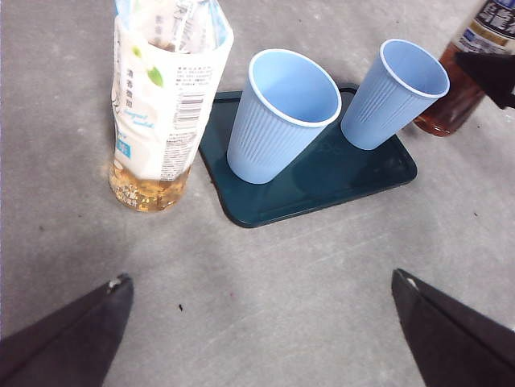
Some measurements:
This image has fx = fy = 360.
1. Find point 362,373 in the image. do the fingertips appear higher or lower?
higher
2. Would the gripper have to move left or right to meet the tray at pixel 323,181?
right
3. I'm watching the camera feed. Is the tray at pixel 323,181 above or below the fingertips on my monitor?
above
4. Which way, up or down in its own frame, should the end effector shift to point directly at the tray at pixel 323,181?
down
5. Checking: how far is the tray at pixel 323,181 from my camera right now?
roughly 42.2cm
